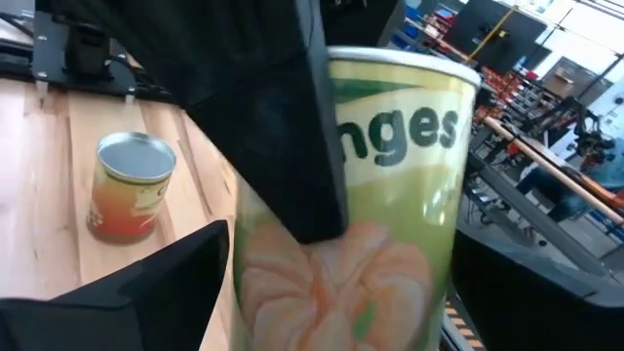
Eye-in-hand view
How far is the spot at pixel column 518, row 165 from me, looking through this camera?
The camera is 2.999 m from the spot at pixel column 518, row 165.
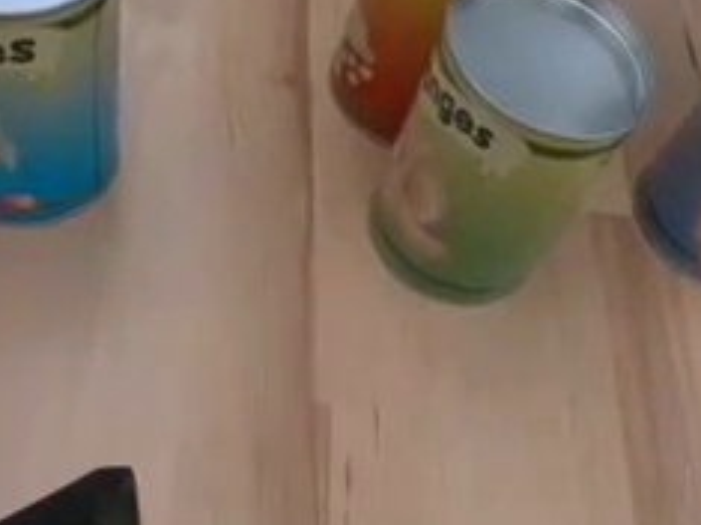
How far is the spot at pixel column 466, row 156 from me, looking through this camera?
The camera is 0.294 m from the spot at pixel column 466, row 156.
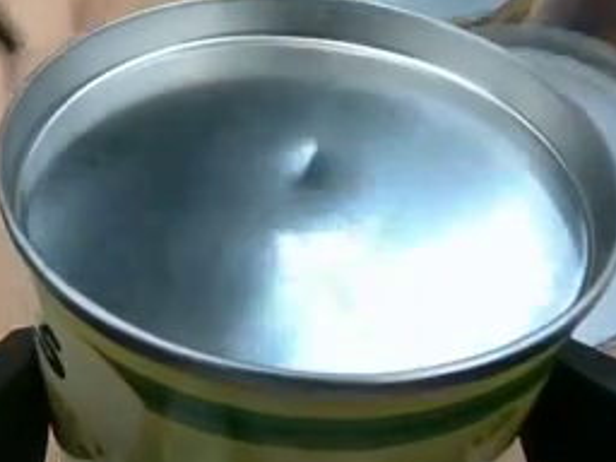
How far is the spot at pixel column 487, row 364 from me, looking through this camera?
The camera is 0.072 m from the spot at pixel column 487, row 364.
